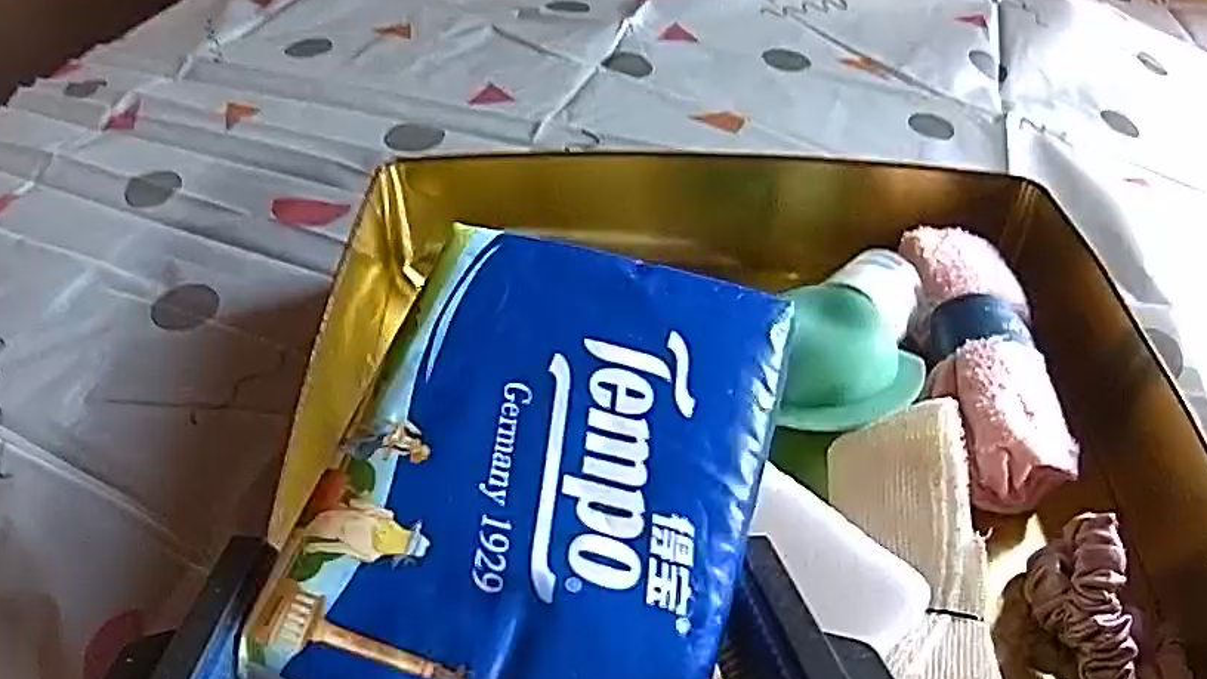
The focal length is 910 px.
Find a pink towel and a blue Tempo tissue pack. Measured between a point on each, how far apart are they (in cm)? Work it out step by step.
Pink towel: pixel (1021, 448), depth ≈ 24.3 cm
Blue Tempo tissue pack: pixel (496, 595), depth ≈ 9.4 cm
Gap in the image plane ≈ 16.1 cm
Depth gap = 24.3 − 9.4 = 14.9 cm
Straight-line distance = √(gap in the image plane² + depth gap²) = √(16.1² + 14.9²) = 21.9 cm
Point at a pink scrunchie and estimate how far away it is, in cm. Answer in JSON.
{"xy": [1079, 574], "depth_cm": 21.7}
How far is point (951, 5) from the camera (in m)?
0.584
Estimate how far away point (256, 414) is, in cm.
31.8
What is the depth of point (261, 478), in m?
0.294
